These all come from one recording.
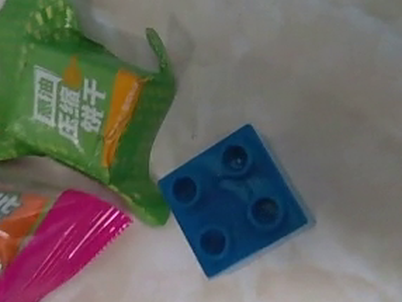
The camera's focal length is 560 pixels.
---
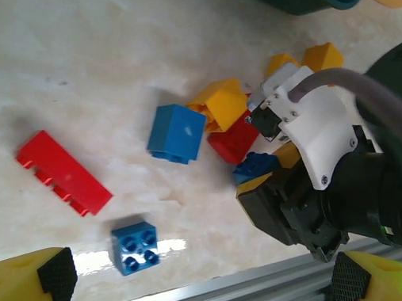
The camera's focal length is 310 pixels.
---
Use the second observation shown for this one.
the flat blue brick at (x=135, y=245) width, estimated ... 37 mm
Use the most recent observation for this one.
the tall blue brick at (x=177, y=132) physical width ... 42 mm
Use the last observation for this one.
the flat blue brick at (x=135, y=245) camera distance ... 239 mm
